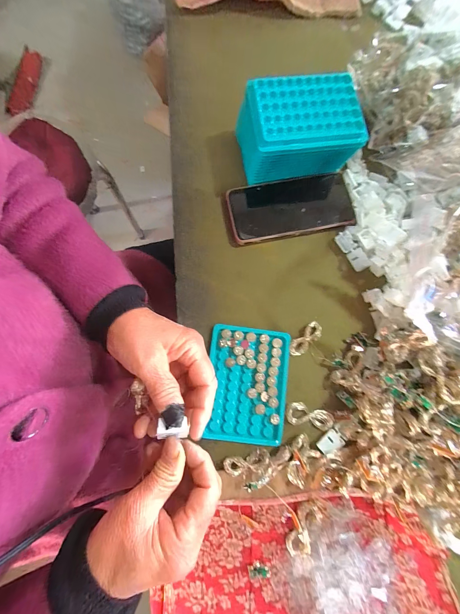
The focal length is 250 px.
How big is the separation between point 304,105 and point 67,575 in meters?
0.480

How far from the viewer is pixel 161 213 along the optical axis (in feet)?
3.564

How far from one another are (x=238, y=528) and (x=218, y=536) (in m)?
0.022

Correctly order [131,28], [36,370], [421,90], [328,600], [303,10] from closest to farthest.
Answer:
[36,370] → [328,600] → [421,90] → [303,10] → [131,28]

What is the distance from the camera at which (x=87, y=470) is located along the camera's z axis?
10.99 inches

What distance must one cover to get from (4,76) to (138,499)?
6.041 ft

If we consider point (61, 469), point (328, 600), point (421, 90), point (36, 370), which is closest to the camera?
point (36, 370)

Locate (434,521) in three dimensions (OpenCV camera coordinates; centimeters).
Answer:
(22.9, 24.0, 28.4)

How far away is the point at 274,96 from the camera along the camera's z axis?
289 mm

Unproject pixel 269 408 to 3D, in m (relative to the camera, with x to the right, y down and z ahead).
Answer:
(0.047, 0.120, 0.299)

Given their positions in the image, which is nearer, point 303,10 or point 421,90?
point 421,90

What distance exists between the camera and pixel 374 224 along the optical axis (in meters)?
0.313

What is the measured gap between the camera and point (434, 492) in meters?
0.266

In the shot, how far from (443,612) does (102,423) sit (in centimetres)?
42.3

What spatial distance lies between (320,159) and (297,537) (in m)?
0.436

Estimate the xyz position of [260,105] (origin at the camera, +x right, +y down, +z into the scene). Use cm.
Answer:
(3.5, -22.7, 28.6)

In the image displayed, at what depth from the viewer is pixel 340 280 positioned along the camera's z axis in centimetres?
33.7

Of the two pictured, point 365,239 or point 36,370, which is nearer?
point 36,370

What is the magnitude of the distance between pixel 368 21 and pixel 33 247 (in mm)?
610

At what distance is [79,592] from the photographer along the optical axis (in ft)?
0.565

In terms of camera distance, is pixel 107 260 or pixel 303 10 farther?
pixel 303 10

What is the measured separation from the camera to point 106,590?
173 millimetres

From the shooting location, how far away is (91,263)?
0.805 feet
